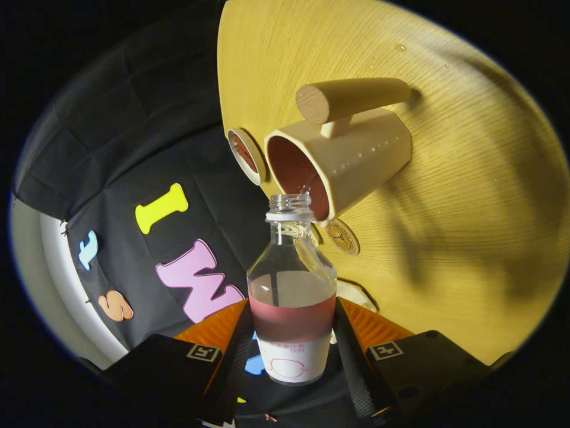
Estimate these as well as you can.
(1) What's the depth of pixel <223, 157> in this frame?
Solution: Roughly 90.4 cm.
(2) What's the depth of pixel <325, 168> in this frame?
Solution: Roughly 10.4 cm.
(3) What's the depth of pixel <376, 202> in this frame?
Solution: Roughly 23.7 cm.
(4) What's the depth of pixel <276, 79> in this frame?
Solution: Roughly 24.1 cm.
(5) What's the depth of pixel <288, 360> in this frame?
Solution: Roughly 10.1 cm.
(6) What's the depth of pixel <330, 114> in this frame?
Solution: Roughly 7.1 cm.
